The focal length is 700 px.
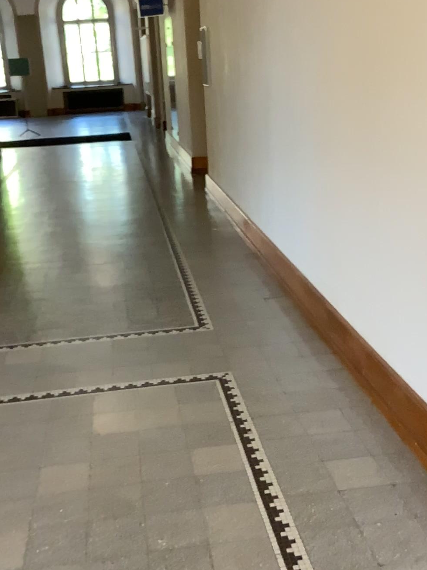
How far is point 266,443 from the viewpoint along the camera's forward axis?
2895 millimetres

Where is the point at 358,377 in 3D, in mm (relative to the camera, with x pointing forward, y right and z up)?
(3374, 692, -442)

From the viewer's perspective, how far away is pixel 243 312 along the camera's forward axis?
442 cm

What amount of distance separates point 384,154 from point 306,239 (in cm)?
142

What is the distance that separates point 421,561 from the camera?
2.18 meters

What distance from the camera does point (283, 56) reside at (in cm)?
439

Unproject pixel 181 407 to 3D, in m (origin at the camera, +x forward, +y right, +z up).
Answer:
(3.26, -0.15, -0.57)

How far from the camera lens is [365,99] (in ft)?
10.1

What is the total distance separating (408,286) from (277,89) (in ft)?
7.38

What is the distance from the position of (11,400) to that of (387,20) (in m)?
2.39

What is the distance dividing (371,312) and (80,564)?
5.65 feet

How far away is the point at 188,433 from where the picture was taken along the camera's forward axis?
3.02 metres

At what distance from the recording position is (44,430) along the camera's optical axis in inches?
122

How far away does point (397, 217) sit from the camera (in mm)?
2845

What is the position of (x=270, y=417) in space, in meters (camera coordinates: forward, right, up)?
(3.11, 0.25, -0.58)

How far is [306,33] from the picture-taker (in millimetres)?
3873
